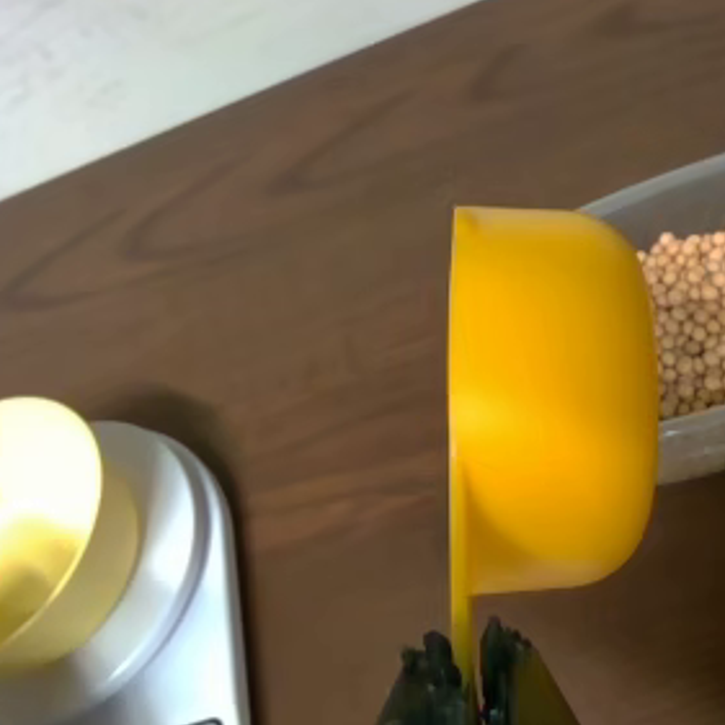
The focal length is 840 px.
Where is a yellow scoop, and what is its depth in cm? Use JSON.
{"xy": [550, 414], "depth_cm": 9.5}
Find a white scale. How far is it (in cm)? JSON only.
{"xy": [122, 723], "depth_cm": 33.3}
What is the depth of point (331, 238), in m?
0.485
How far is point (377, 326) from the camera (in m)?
0.438
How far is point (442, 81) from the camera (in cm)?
53.4
